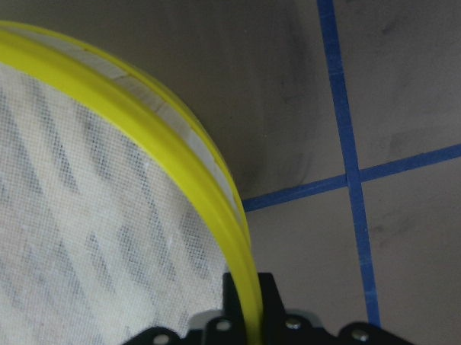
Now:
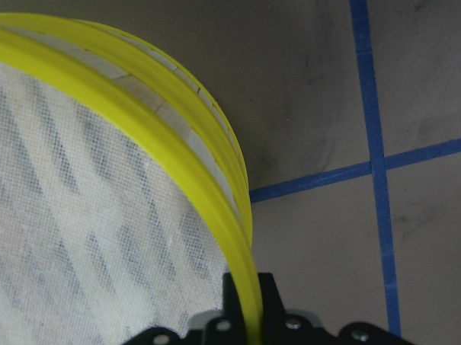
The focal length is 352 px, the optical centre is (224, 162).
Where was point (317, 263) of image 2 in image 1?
[298, 272]
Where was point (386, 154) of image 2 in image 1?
[361, 168]
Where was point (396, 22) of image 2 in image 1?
[365, 44]
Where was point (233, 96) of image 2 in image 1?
[214, 114]
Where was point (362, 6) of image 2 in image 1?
[332, 30]
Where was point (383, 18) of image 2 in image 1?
[353, 41]
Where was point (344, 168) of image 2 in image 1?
[321, 181]
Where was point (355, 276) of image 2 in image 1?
[335, 284]
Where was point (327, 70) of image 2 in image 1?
[302, 89]
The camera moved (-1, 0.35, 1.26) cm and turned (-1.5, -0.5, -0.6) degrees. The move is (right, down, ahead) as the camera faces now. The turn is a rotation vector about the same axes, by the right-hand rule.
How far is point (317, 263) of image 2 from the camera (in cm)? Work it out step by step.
Match in image 1: (298, 272)
Lens distortion: small
Without the rotation = (298, 272) rotated by (1.5, 0.5, 0.6) degrees = (300, 263)
Shift in x = 300 − 317 = -17 px
Pixels from centre = 300 − 224 = 76 px
Depth = (focal length × move right − pixels from centre × move ahead) / shift = (352 × (-1) − 76 × 1.26) / (-17) = (-352 − 95.76) / (-17) = -447.76 / (-17) = 26.3 cm
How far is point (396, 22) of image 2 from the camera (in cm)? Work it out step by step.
Match in image 1: (365, 44)
Lens distortion: small
Without the rotation = (365, 44) rotated by (1.5, 0.5, 0.6) degrees = (371, 35)
Shift in x = 371 − 396 = -25 px
Pixels from centre = 371 − 224 = 147 px
Depth = (focal length × move right − pixels from centre × move ahead) / shift = (352 × (-1) − 147 × 1.26) / (-25) = (-352 − 185.22) / (-25) = -537.22 / (-25) = 21.5 cm
